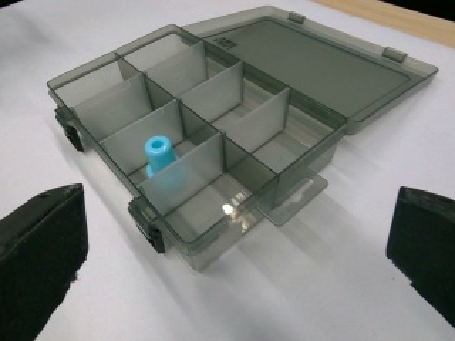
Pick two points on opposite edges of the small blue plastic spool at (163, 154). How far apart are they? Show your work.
Real span ≈ 1.8 cm
Opposite edges: (147, 156), (175, 154)
Span in the image = √((175 - 147)² + (156 - 154)²) = 28 px
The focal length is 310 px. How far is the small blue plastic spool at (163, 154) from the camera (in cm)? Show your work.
Distance = focal length × real span / span in the image = 310 × 1.8 / 28 = 19.9 cm
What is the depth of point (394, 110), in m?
0.253
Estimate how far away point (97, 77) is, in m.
0.274
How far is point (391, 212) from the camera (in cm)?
19.5
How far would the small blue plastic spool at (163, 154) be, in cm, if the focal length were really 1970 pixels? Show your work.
Distance = focal length × real span / span in the image = 1970 × 1.8 / 28 = 126.6 cm
